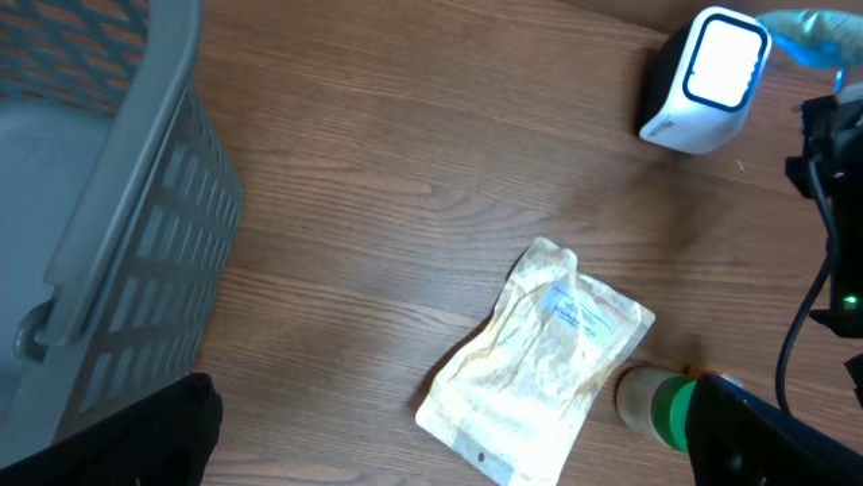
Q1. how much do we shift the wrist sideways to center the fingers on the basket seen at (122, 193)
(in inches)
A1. About 4.4 in left, I think.

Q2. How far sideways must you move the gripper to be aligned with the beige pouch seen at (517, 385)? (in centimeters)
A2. Estimate: 8.0 cm right.

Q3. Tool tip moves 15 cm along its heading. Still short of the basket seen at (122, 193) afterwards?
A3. no

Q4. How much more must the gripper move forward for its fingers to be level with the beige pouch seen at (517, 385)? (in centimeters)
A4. Close to 24.2 cm.

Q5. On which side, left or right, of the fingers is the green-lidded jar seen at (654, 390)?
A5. Easy: right.

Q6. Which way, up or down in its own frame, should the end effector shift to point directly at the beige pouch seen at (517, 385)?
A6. The gripper should go down.

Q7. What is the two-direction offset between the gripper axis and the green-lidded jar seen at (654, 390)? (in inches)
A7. It's 7.8 in right and 8.5 in down.

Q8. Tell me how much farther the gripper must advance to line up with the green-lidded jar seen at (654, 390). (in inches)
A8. Around 8.7 in forward.

